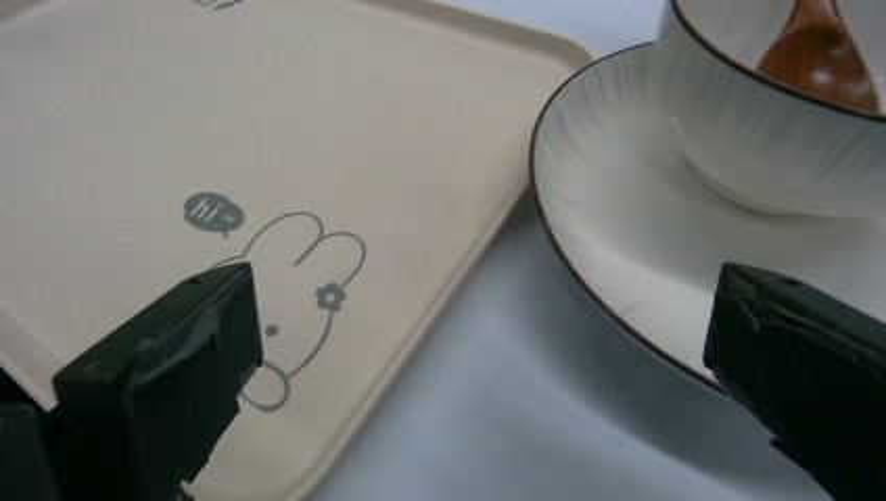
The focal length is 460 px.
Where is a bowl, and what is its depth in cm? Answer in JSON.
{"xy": [782, 151], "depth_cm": 12.8}
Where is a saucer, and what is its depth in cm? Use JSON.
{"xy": [644, 230], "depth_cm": 17.7}
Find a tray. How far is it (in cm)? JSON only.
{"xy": [285, 134], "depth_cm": 22.6}
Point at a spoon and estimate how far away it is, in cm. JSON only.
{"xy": [809, 59], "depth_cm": 16.4}
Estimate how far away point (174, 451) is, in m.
0.063
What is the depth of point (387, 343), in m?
0.159
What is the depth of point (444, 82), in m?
0.245
